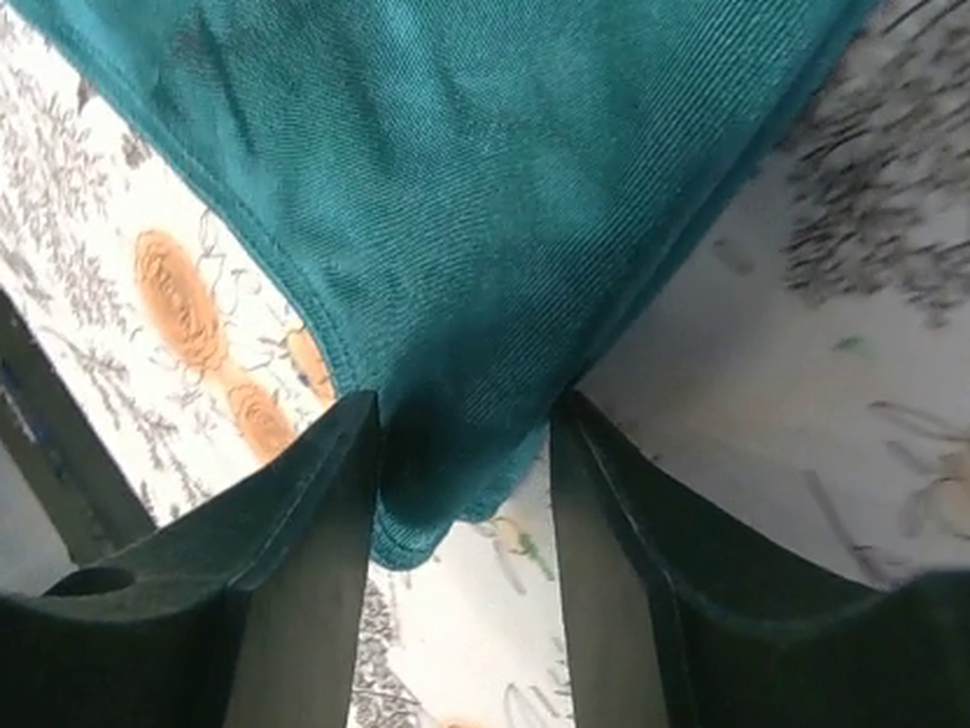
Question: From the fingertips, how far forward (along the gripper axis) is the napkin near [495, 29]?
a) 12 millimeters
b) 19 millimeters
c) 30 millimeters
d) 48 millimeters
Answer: c

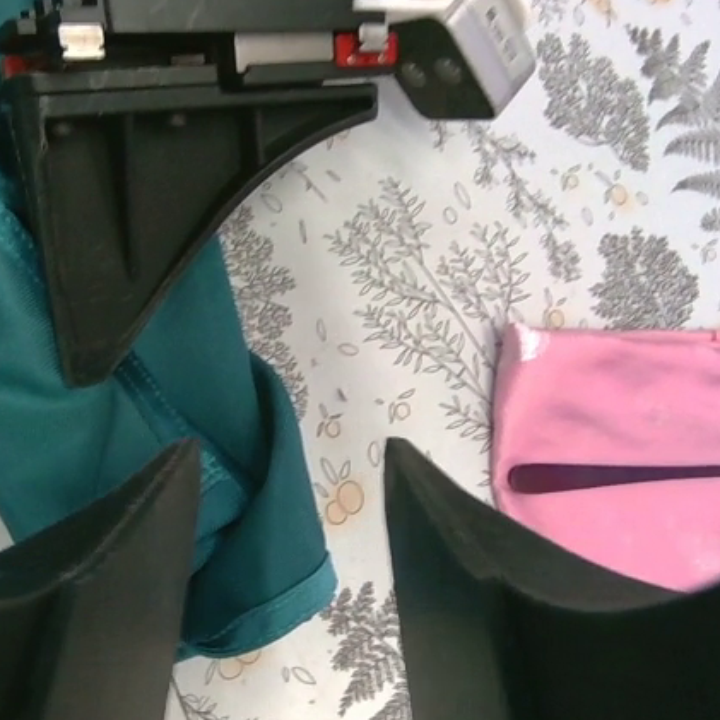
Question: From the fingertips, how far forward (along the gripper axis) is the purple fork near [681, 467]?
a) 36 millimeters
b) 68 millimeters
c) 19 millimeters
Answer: b

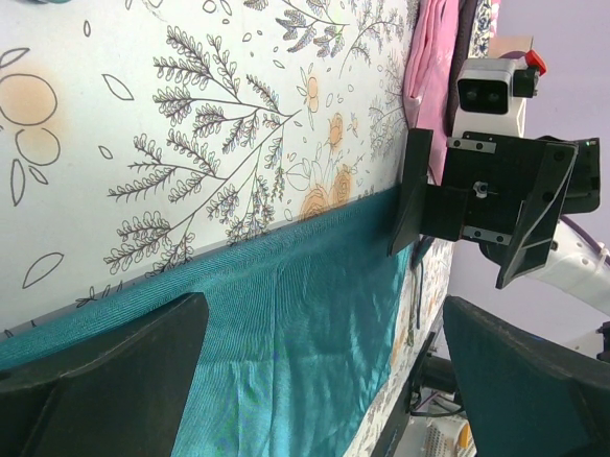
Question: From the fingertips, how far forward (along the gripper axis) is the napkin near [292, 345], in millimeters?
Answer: 28 millimeters

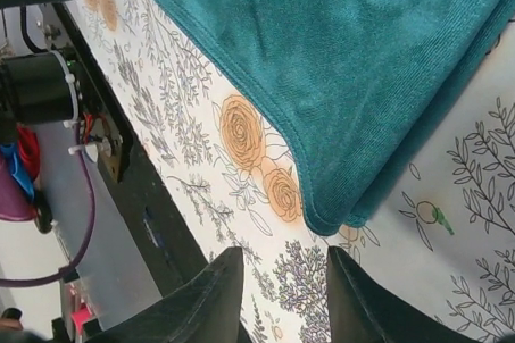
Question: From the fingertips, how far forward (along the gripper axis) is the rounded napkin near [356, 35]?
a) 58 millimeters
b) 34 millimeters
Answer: a

